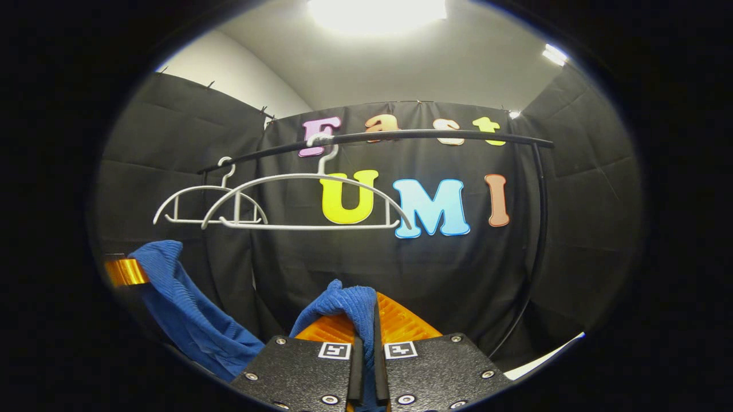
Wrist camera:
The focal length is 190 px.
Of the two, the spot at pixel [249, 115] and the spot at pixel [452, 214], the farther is the spot at pixel [249, 115].
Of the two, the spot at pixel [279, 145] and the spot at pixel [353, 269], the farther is the spot at pixel [279, 145].
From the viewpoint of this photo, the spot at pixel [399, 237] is 79.0 cm away.
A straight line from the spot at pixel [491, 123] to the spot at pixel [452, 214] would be 78.7 cm long.
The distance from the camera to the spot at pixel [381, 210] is 86.7 cm.
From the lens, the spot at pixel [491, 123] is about 86.4 cm away.
